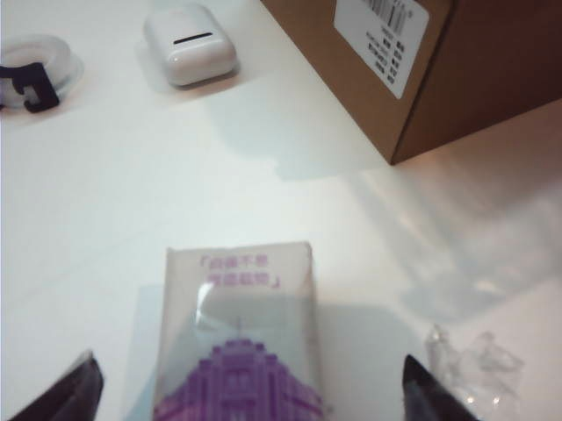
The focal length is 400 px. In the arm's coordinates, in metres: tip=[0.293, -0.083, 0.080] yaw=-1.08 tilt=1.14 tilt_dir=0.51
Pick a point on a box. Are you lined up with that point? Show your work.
Box: at (485, 63)
Spot straight below the gripper: (256, 393)
Gap right in the image ~ 0.091 m
Gap up in the image ~ 0.130 m
Image right, in the arm's axes = (cos(yaw), sin(yaw)) = (cos(-1.08), sin(-1.08)) = (0.471, -0.882)
Image up, in the arm's axes = (-sin(yaw), cos(yaw)) = (0.882, 0.471)
Move = gap right * image right + gap up * image up = 0.091 * (0.471, -0.882) + 0.130 * (0.882, 0.471) = (0.158, -0.019) m
Target = tip + move = (0.293, -0.083) + (0.158, -0.019) = (0.451, -0.102) m
Length of the move = sqrt(0.158**2 + (-0.019)**2) = 0.159 m
Lined up (within 0.02 m)? 0.159 >= 0.02, so no
